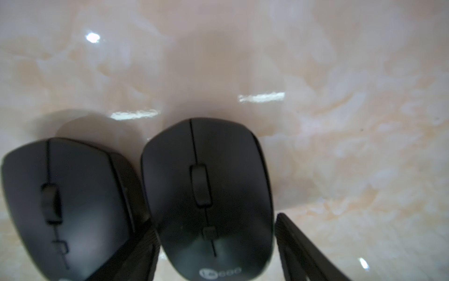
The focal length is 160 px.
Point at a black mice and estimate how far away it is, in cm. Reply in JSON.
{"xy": [206, 183], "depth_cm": 6.2}
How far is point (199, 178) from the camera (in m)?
0.062
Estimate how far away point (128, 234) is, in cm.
7.3
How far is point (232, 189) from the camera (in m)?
0.064
